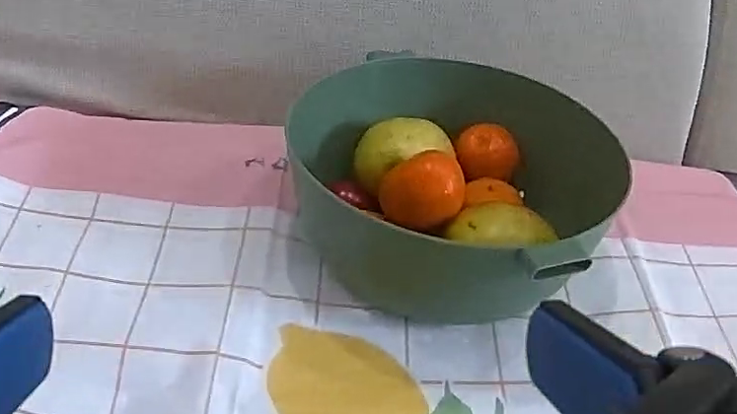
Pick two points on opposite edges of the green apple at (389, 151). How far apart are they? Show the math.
Physical span: about 5.6 cm
Edges: (353, 169), (440, 128)
Span in pixels = sqrt((440 - 353)^2 + (169 - 128)^2) = 96 px
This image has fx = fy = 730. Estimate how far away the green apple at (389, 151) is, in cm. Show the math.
Depth = focal length * physical span / span in pixels = 730 * 5.6 / 96 = 42.6 cm
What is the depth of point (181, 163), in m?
0.481
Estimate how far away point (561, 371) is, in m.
0.112
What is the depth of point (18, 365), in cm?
11.0
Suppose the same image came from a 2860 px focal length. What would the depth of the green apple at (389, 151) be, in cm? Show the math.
Depth = focal length * physical span / span in pixels = 2860 * 5.6 / 96 = 166.8 cm
